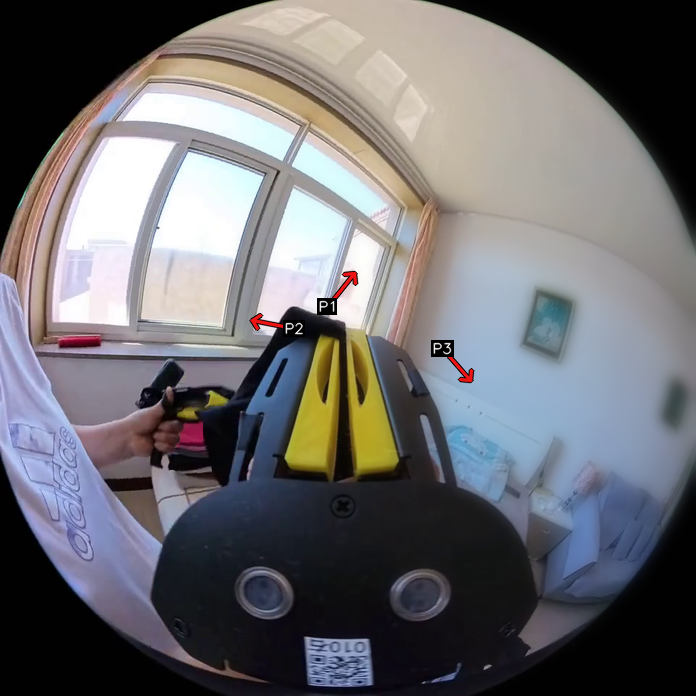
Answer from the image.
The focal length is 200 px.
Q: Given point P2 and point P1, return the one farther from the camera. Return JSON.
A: {"estimate": "point P1"}
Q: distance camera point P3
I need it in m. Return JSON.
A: {"estimate_m": 2.12}
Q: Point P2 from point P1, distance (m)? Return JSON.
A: {"estimate_m": 1.26}
